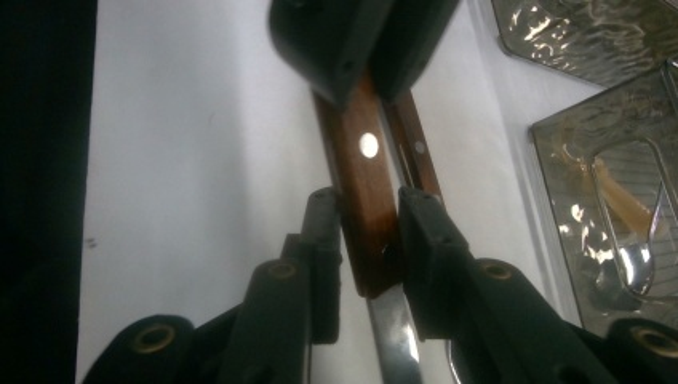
> Guess how far the metal shaft @ (395, 336) is from the lens.
a: 0.171 metres
b: 0.036 metres
c: 0.078 metres
c
> Straight-line distance, the metal shaft @ (395, 336) to the point at (602, 28)?
a: 0.265 metres
b: 0.078 metres
c: 0.118 metres
d: 0.177 metres
a
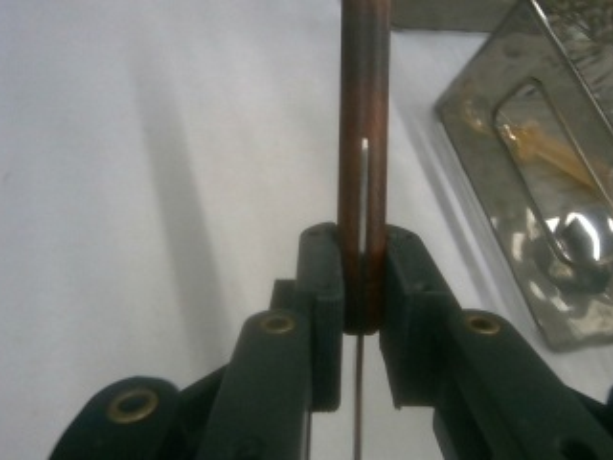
> Guess how far the white counter @ (104, 144) is from the lens.
a: 0.254 metres
b: 0.172 metres
c: 0.079 metres
d: 0.116 metres
b
> Straight-line distance, the point at (347, 420) to the white counter @ (104, 144)?
a: 0.146 metres
b: 1.467 metres
c: 0.679 metres
d: 0.315 metres
a
